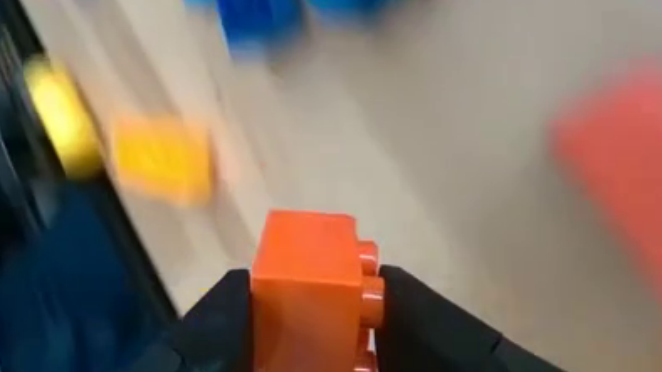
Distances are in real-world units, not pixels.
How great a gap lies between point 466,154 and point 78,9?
28.8 centimetres

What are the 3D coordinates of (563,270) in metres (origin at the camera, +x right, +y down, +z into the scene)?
(0.083, 0.031, 0.207)

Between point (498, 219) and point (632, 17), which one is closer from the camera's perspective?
point (632, 17)

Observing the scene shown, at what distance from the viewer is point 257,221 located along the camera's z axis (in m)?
0.293

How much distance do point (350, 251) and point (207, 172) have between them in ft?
0.687

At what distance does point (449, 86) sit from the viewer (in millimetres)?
220

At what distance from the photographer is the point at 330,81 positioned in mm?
252

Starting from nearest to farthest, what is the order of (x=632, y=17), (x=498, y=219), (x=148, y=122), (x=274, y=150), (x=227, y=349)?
(x=227, y=349) → (x=632, y=17) → (x=498, y=219) → (x=274, y=150) → (x=148, y=122)

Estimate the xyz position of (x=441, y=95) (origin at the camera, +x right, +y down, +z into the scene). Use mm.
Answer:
(42, -36, 223)

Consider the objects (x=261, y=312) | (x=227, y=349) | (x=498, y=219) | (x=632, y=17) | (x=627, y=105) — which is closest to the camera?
(x=227, y=349)

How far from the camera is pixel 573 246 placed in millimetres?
203

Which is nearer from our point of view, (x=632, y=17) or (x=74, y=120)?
(x=632, y=17)

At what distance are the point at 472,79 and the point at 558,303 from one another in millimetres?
89

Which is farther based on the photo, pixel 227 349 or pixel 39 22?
pixel 39 22

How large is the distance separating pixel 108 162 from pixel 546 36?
0.288m

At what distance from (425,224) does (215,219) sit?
131 mm

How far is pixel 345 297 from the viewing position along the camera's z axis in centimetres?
9.0

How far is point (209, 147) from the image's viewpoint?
11.64 inches

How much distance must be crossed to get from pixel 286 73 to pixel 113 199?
0.178 m

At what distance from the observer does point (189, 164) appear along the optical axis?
0.943ft

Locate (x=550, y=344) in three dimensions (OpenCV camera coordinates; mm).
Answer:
(81, 60, 213)

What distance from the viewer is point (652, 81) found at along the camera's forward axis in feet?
0.518

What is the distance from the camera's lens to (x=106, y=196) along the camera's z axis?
36.7 centimetres
